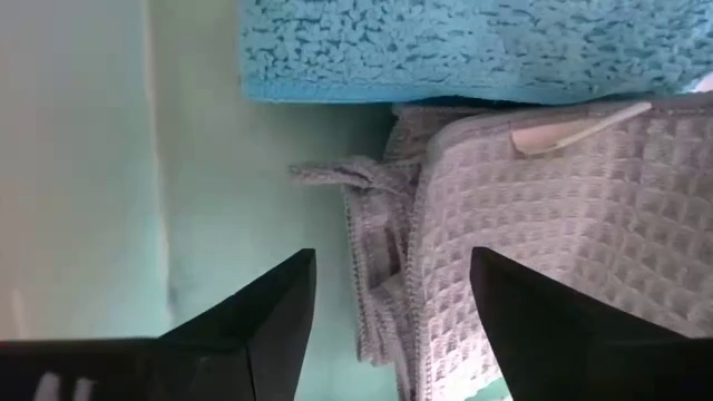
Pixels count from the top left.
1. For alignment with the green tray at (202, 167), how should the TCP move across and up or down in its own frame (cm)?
6.2 cm to the left, then 2.5 cm up
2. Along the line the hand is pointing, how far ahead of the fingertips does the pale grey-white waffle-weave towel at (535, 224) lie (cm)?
1.4 cm
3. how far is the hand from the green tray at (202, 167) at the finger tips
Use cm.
6.9 cm
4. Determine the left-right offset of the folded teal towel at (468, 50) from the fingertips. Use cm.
1.6 cm to the right
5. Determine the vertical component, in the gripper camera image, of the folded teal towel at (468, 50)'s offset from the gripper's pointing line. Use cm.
6.0 cm up
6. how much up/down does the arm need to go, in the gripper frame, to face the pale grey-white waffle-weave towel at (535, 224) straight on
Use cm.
0.6 cm up
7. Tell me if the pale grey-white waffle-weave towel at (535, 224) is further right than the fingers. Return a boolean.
true
